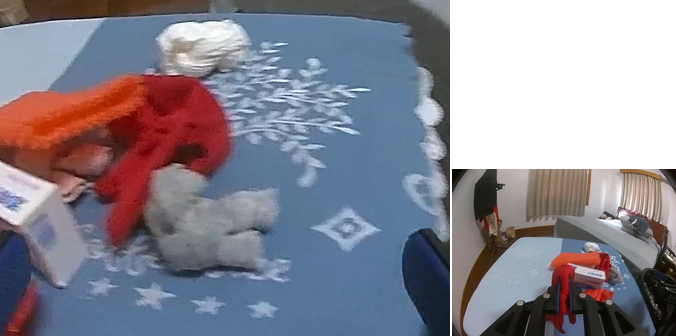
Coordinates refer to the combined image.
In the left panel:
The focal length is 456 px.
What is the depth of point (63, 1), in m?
2.10
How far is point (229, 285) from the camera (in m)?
0.22
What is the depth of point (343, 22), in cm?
44.4
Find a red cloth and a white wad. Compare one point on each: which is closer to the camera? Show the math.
Red cloth: at (175, 129), depth ≈ 26.1 cm
White wad: at (202, 45), depth ≈ 37.1 cm
Depths: 26.1 < 37.1
Closer: red cloth
